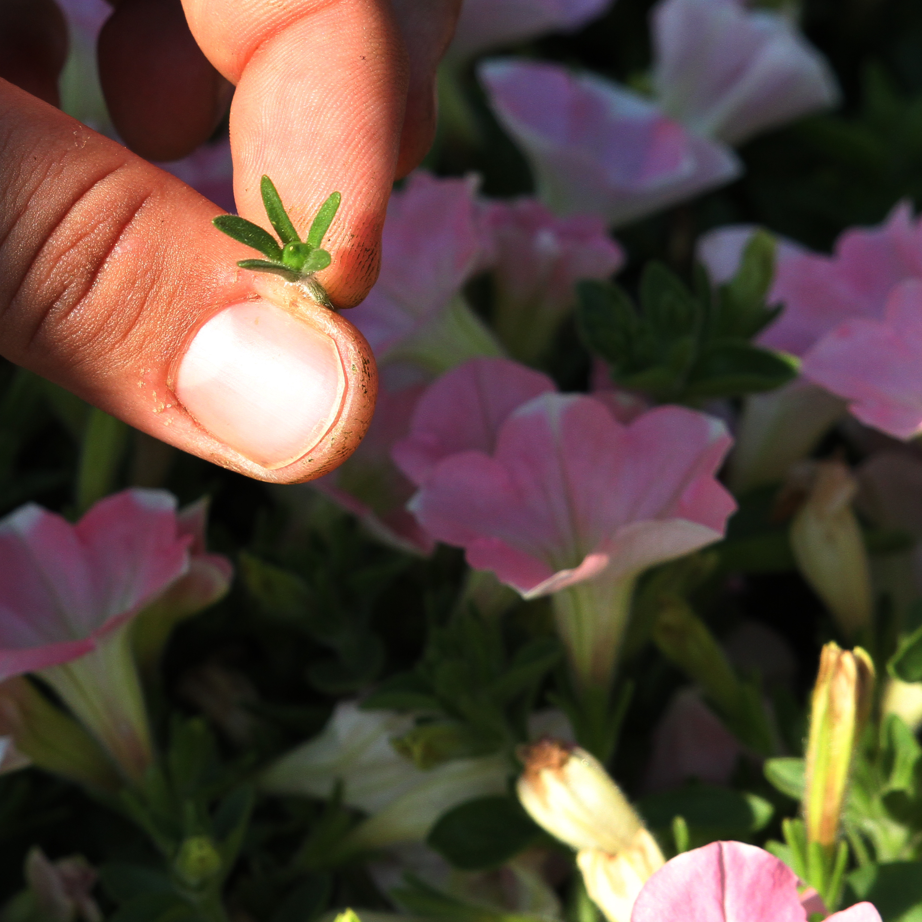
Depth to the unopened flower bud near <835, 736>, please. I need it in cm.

I'd say 31 centimeters.

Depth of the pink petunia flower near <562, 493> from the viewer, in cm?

I'd estimate 34 centimeters.

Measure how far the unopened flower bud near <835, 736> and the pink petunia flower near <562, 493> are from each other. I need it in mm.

Straight line: 52 millimeters.

